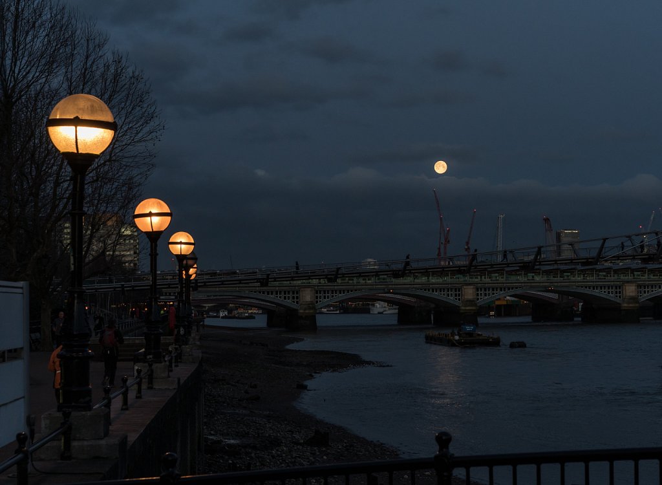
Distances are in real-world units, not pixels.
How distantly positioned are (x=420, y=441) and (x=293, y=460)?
32.1 ft

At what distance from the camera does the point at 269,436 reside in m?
29.9

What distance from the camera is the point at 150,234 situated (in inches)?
745

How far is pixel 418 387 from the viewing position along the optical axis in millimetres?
55188

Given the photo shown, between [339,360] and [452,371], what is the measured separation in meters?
12.9

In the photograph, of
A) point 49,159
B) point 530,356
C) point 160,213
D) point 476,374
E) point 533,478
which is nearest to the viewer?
point 160,213

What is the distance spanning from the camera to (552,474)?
96.4ft

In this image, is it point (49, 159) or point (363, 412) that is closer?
point (49, 159)

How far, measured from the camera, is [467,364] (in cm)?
7175

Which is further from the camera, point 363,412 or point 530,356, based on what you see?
point 530,356

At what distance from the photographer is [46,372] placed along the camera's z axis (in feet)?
85.1

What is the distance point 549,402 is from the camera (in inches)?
1893

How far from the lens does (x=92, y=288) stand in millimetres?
75875

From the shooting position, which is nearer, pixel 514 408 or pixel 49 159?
pixel 49 159

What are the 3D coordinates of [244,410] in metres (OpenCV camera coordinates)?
(-3.97, 7.71, 37.75)

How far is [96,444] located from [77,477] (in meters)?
0.70

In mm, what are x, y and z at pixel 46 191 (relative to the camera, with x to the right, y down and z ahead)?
(-12937, -2305, 37312)

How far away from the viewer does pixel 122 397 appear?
49.5 ft

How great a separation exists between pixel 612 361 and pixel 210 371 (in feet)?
130

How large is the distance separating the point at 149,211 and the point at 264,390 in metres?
31.2

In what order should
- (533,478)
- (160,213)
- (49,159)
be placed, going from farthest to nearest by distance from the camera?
(49,159)
(533,478)
(160,213)

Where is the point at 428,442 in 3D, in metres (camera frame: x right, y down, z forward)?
(4.10, 8.38, 34.41)

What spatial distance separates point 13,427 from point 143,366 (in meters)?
8.12
